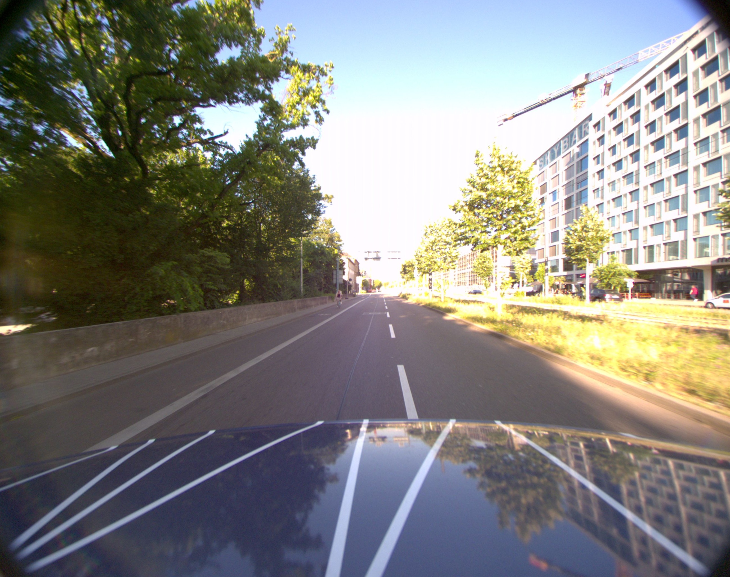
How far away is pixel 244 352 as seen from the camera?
7223 mm

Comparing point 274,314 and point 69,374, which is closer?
point 69,374

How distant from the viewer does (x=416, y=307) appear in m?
20.9

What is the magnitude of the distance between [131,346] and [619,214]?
57.9 m

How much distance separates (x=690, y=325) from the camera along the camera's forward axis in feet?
31.1

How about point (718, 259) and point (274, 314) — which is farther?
point (718, 259)

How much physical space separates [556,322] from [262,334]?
35.0ft

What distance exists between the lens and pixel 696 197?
100 feet

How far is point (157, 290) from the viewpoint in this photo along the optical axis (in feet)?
24.1

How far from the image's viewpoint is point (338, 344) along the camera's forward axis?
25.7 ft

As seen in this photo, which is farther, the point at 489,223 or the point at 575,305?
the point at 575,305

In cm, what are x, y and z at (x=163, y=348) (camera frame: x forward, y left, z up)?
(667, 527, -147)

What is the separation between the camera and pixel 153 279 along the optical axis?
284 inches

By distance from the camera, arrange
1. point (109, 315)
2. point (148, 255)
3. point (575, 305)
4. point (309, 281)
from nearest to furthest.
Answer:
point (109, 315)
point (148, 255)
point (575, 305)
point (309, 281)

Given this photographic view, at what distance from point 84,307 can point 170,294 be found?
169 cm

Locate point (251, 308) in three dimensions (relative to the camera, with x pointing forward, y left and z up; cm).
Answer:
(1107, 498, -76)

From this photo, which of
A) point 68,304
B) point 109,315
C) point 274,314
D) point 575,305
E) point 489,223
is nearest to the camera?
point 68,304

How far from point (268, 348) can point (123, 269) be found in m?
4.45

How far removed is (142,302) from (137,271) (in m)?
0.89

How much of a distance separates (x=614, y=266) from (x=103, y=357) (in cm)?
4607

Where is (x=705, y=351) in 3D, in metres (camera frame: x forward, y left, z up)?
(5.08, -6.70, -1.19)

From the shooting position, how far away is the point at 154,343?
6.42 metres

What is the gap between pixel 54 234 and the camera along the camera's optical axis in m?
5.56
